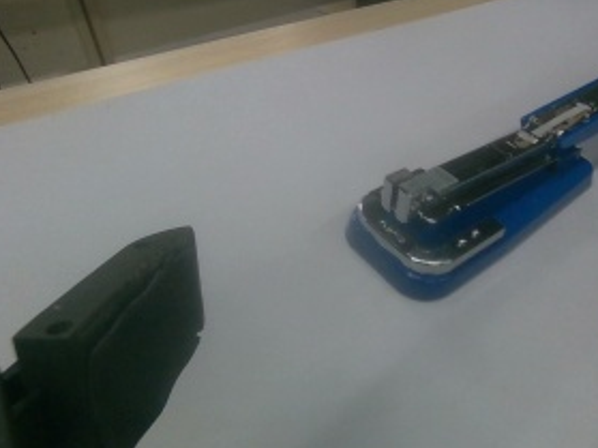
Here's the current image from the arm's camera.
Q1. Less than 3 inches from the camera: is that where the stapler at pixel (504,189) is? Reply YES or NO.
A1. NO.

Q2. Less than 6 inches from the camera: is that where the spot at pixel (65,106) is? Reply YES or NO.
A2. NO.

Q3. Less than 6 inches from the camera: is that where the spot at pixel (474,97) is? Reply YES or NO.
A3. NO.

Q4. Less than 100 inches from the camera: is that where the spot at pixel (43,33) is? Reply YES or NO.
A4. YES.

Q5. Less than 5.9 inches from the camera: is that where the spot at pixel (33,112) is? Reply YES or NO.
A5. NO.

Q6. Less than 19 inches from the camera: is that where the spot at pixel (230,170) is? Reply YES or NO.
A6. YES.

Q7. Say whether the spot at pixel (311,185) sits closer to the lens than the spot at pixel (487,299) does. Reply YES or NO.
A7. NO.

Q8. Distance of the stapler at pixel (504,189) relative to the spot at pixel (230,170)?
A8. They're about 5.5 inches apart.

